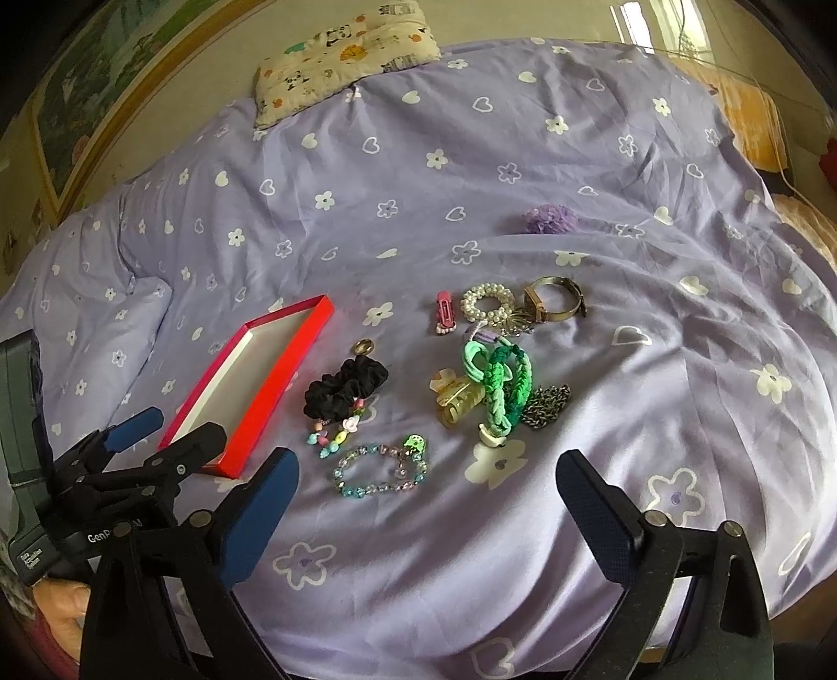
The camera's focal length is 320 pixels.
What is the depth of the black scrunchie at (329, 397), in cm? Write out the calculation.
True size ~ 8.3 cm
Opposite edges: (311, 418), (372, 358)
Size in pixels = sqrt((372 - 311)**2 + (418 - 358)**2) = 86 px
Depth = focal length * true size / size in pixels = 320 * 8.3 / 86 = 30.9 cm
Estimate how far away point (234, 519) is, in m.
0.06
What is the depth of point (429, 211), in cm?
55.2
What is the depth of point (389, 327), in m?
0.37
